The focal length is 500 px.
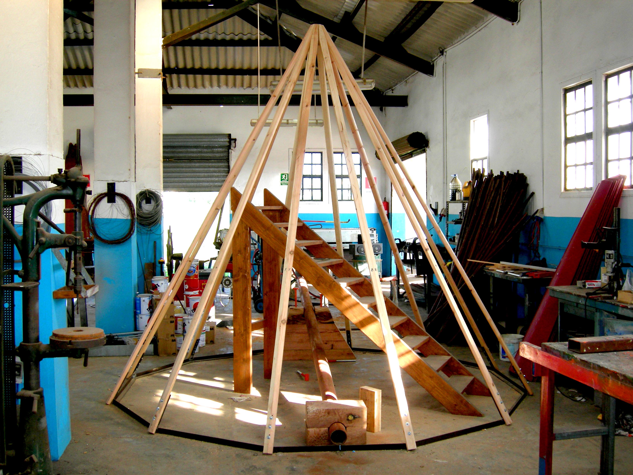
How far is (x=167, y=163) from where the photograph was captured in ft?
42.1

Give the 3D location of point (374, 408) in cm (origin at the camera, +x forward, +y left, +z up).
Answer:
(361, -43, -125)

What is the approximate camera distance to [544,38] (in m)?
6.32

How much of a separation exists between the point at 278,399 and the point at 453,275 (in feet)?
11.8

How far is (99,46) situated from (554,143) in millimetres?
5819

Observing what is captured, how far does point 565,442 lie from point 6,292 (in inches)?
150

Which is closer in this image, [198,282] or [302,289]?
[302,289]

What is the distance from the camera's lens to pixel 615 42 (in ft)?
17.0

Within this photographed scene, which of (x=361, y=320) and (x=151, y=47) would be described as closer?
(x=361, y=320)

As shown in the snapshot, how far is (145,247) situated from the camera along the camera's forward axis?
7613 millimetres

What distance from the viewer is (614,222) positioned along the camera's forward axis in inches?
188

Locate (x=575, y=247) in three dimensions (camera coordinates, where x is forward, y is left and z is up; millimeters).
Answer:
(5062, -2640, -100)

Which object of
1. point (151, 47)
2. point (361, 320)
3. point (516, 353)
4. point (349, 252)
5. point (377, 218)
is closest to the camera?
point (361, 320)

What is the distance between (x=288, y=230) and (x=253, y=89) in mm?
10272

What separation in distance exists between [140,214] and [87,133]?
6.87 meters

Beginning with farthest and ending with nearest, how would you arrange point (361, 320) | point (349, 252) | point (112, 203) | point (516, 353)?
point (349, 252)
point (112, 203)
point (516, 353)
point (361, 320)

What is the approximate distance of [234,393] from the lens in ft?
14.8

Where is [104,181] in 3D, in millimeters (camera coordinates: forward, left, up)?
(6301, 2697, 708)

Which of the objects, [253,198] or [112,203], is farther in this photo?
[253,198]

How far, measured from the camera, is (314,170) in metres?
13.5

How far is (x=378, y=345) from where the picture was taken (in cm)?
379

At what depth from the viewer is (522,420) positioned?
3869mm

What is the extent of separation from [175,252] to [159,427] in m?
10.7
